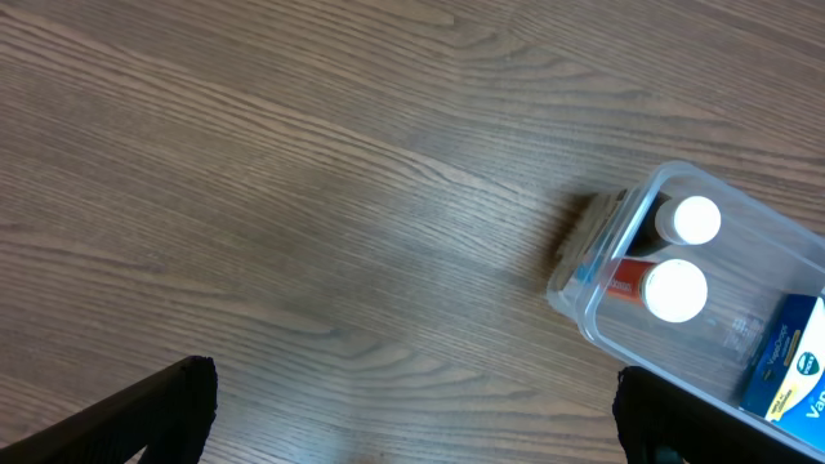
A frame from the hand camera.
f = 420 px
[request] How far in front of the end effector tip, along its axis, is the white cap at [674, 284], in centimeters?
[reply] ~11.9 cm
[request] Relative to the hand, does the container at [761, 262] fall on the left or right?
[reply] right
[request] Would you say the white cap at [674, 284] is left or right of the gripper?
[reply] right
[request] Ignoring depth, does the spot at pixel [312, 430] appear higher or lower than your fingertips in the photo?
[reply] lower
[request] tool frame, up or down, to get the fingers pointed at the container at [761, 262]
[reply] down
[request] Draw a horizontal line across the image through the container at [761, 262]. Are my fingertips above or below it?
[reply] below
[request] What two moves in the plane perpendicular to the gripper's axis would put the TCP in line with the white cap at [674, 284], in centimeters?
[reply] right 14.1 cm, then down 5.1 cm
